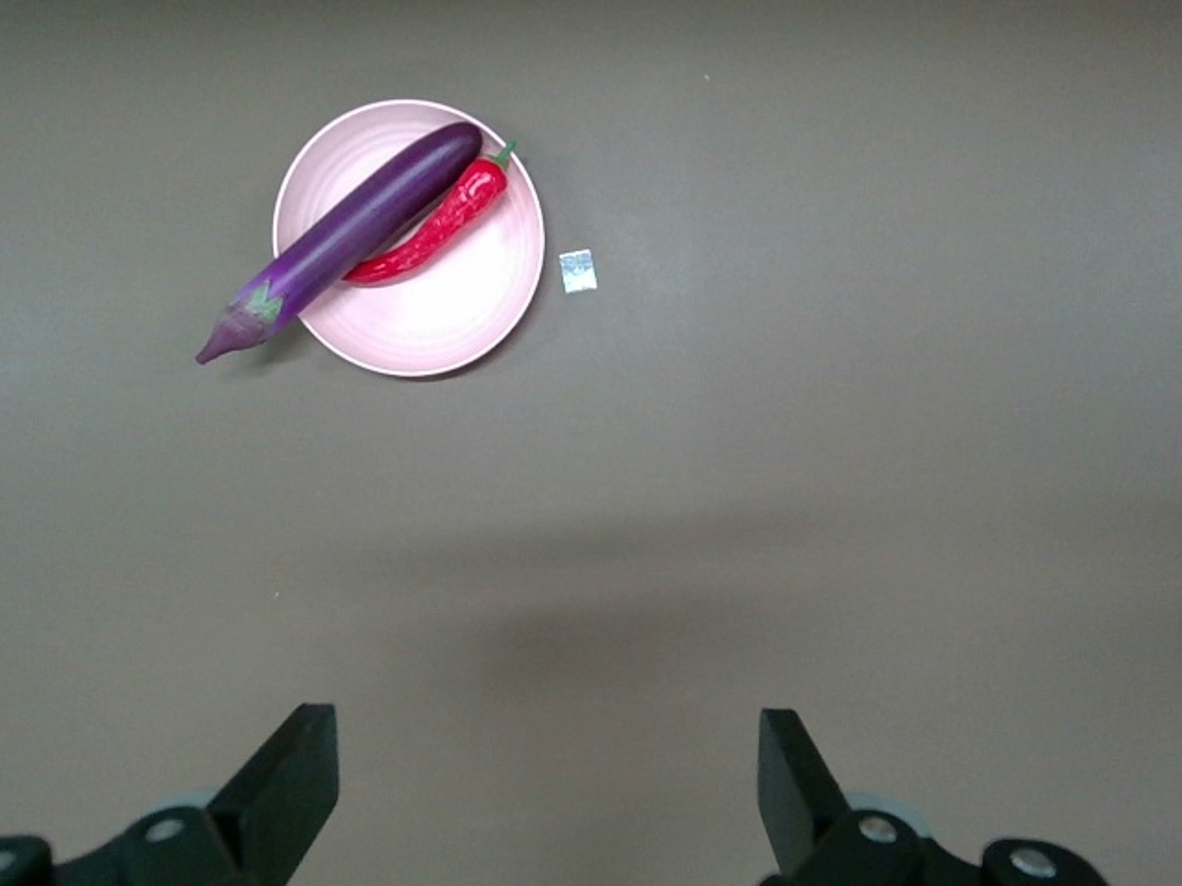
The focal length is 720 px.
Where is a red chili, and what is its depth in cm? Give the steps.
Pixel: (482, 183)
Edge pixels: (370, 283), (506, 162)
Size in pixels = sqrt((506 - 370)^2 + (283 - 162)^2) = 182 px
Actual size: about 13.6 cm
Distance from the camera = focal length * actual size / size in pixels = 720 * 13.6 / 182 = 53.8 cm
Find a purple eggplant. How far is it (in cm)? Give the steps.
Pixel: (388, 202)
Edge pixels: (198, 360), (475, 127)
Size in pixels = sqrt((475 - 198)^2 + (360 - 127)^2) = 362 px
Actual size: about 25.6 cm
Distance from the camera = focal length * actual size / size in pixels = 720 * 25.6 / 362 = 50.9 cm
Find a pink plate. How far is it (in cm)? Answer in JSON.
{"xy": [425, 323], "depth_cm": 54.8}
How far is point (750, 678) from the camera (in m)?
0.574
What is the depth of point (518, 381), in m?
0.554
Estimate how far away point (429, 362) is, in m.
0.541
